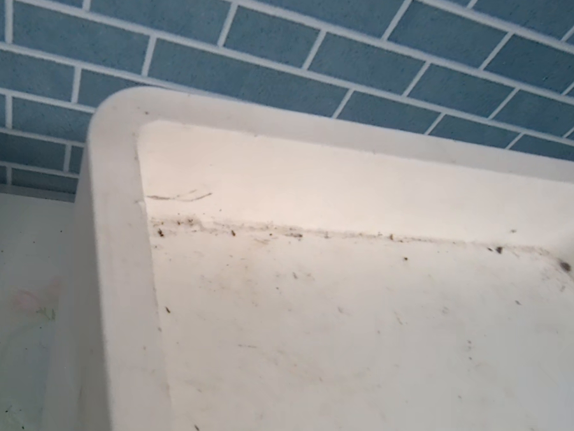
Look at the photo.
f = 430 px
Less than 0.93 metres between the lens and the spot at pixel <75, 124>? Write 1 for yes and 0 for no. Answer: 1
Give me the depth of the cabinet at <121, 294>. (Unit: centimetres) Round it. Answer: About 9 centimetres.
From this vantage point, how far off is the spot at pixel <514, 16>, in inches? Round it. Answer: About 20 inches.
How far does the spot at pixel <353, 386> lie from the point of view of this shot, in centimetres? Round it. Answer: About 16 centimetres.
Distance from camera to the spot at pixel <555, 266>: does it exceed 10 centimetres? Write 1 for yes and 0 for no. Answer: 1
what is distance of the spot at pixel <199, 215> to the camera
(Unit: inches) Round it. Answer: About 7 inches.
